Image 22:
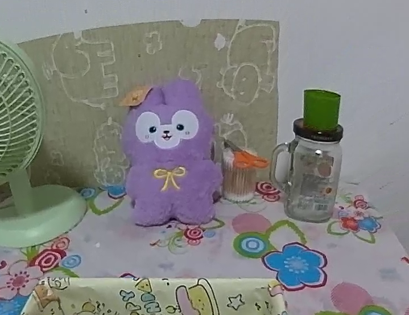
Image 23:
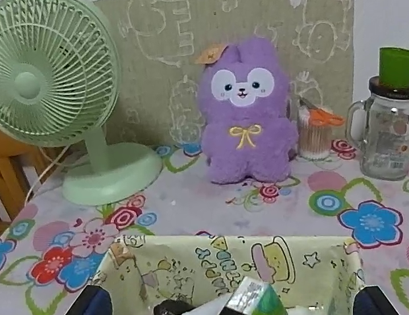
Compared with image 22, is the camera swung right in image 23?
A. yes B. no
B
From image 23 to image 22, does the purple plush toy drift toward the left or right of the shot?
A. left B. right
A
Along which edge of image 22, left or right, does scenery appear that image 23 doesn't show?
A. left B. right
B
